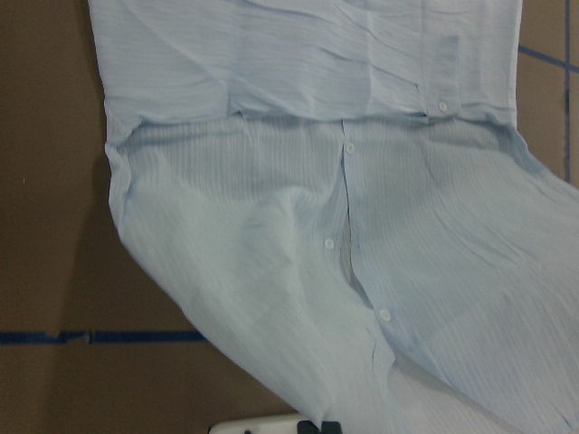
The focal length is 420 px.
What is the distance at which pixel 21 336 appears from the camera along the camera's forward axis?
343mm

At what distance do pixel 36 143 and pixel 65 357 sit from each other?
7.20 inches

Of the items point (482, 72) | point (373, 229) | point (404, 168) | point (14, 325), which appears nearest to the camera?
point (14, 325)

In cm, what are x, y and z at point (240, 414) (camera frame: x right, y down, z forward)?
(-4.7, 18.6, 40.1)

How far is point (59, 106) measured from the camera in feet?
1.191

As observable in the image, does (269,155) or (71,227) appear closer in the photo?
(71,227)

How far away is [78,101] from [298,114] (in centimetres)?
20.6

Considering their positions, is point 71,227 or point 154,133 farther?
point 154,133

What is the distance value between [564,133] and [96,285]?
65.2cm

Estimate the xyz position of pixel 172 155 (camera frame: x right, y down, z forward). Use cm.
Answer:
(-11.1, -6.0, 39.7)

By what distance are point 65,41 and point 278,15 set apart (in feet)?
0.645

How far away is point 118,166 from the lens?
36.3cm

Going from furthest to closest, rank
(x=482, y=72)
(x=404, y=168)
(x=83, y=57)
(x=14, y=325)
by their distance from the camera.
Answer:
(x=482, y=72) → (x=404, y=168) → (x=83, y=57) → (x=14, y=325)

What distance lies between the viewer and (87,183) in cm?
36.5

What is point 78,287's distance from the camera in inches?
14.15

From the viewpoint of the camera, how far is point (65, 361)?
1.163 feet

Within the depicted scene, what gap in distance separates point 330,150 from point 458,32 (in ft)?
0.800

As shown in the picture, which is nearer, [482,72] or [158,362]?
[158,362]

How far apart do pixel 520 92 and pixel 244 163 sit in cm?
41.8

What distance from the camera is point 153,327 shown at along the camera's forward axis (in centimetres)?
37.7

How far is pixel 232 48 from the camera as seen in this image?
1.310 ft

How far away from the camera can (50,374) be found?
1.145 feet

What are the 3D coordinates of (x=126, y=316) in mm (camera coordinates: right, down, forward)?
(-144, 86, 370)
